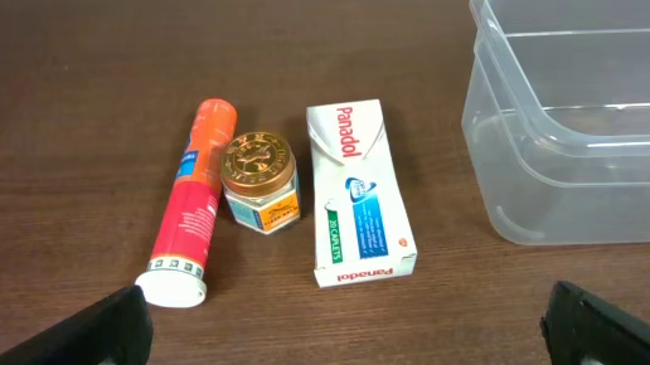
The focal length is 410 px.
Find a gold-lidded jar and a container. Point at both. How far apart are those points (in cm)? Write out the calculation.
Gold-lidded jar: pixel (258, 165), depth ≈ 22.1 cm
Container: pixel (609, 115), depth ≈ 31.0 cm
Offset in the image plane ≈ 24.9 cm
Depth offset = 31.0 - 22.1 = 8.9 cm
Distance = √(offset in the image plane² + depth offset²) = √(24.9² + 8.9²) = 26.4 cm
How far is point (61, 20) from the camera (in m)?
0.412
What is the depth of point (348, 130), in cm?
25.8
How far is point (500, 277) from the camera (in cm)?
23.0
